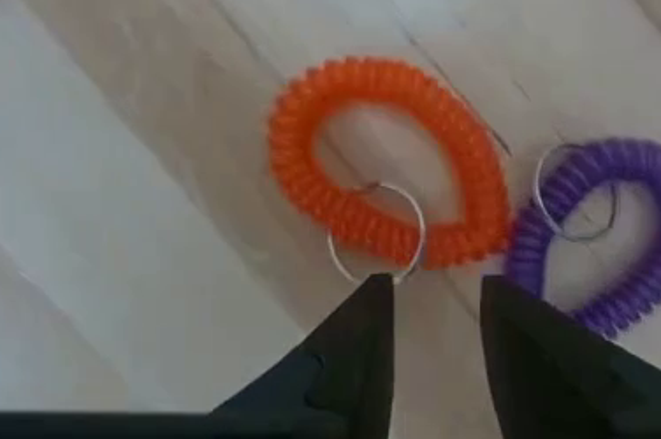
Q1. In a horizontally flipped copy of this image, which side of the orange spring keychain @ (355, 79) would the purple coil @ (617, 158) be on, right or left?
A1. Left.

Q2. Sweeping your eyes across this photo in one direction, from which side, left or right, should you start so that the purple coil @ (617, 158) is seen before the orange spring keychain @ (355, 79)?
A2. Right.

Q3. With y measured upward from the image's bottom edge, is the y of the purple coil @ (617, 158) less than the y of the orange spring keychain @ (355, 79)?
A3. Yes.

